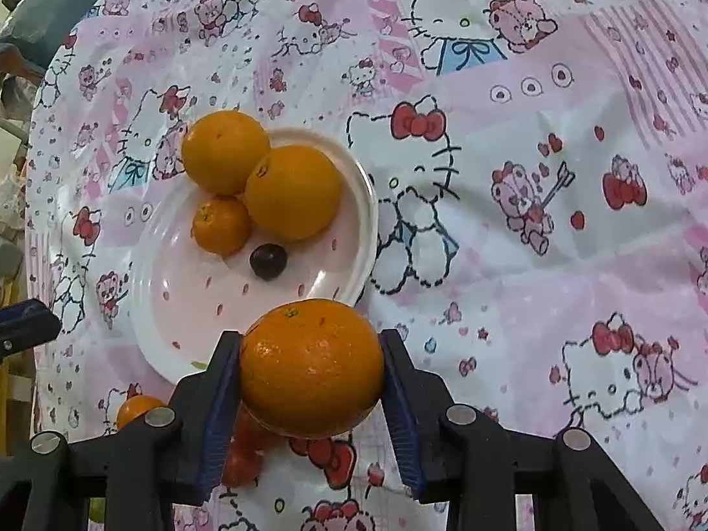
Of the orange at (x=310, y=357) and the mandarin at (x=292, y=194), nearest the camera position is the orange.
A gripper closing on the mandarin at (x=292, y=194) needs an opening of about 0.057 m.
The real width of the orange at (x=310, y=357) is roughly 0.038 m.
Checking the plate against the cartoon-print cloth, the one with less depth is the cartoon-print cloth.
